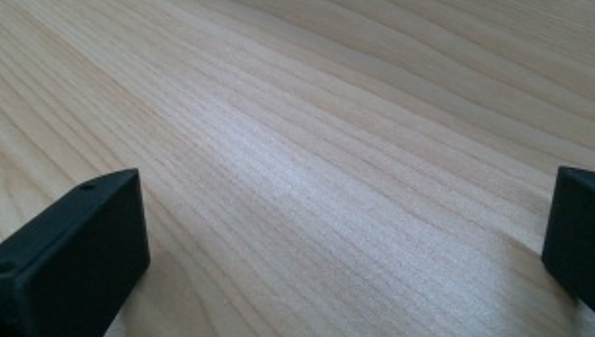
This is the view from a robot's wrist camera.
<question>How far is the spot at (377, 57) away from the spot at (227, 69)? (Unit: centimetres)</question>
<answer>4.2 centimetres</answer>
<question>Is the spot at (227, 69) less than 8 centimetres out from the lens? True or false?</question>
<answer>false</answer>
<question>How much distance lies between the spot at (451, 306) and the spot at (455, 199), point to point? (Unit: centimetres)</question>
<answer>2.4 centimetres</answer>
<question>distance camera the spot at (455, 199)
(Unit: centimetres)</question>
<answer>9.1 centimetres</answer>
